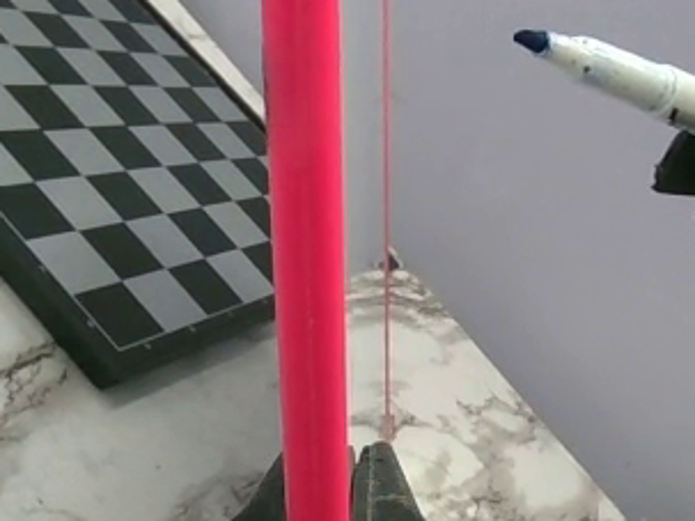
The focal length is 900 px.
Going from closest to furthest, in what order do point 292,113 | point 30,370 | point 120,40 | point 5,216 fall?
point 292,113, point 30,370, point 5,216, point 120,40

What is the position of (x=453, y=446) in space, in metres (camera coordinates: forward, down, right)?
(0.582, 0.123, 0.069)

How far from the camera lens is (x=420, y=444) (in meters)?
0.56

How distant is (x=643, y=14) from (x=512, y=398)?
304 millimetres

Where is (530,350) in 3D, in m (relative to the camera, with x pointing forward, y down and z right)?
(0.738, 0.075, 0.152)

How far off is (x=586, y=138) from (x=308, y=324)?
2.198 feet

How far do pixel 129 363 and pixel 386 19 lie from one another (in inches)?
18.63

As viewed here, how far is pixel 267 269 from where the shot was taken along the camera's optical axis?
1.812 ft

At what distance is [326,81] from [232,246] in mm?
479

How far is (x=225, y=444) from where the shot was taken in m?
0.45

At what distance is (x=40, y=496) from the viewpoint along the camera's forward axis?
355 mm

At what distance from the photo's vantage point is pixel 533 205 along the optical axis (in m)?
0.73

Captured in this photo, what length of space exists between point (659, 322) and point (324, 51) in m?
0.67

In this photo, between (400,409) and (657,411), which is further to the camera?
(657,411)

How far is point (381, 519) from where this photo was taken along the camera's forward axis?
0.10 meters

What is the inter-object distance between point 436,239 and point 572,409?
0.606ft

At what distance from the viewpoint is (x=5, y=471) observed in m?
0.35

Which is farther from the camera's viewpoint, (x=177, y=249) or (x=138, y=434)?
(x=177, y=249)

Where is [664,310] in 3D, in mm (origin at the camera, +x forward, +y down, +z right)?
(687, 39, 245)

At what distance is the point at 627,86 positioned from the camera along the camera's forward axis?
0.522ft

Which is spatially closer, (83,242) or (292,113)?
(292,113)

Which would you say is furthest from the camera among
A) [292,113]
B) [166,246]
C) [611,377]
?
[611,377]

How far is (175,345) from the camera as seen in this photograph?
445 mm
